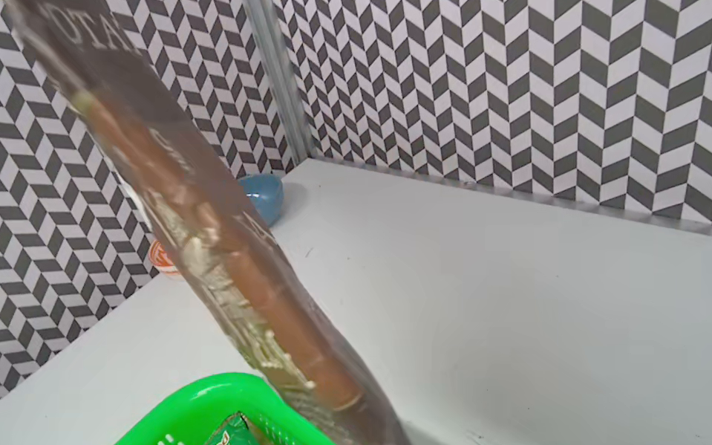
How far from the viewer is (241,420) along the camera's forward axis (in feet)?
1.092

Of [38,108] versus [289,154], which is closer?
[38,108]

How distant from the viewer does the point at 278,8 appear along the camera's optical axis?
76.2 centimetres

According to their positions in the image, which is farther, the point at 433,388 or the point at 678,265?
the point at 678,265

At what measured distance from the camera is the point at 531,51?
550 mm

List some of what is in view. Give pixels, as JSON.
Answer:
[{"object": "blue bowl", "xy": [262, 199]}]

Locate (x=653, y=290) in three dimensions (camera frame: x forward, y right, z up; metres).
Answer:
(0.481, 0.247, -0.058)

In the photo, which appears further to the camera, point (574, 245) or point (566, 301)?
point (574, 245)

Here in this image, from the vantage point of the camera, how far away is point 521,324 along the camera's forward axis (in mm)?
476

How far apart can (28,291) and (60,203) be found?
118mm

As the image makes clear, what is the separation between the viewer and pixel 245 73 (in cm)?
79.4

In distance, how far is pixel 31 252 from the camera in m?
0.580

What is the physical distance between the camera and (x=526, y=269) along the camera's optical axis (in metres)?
0.531

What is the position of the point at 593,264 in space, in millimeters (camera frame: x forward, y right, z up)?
(520, 216, -41)

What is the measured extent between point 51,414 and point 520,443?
480 mm

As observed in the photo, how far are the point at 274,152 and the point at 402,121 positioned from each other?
251 millimetres

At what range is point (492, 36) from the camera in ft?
1.866

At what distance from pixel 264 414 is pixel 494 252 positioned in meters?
0.321
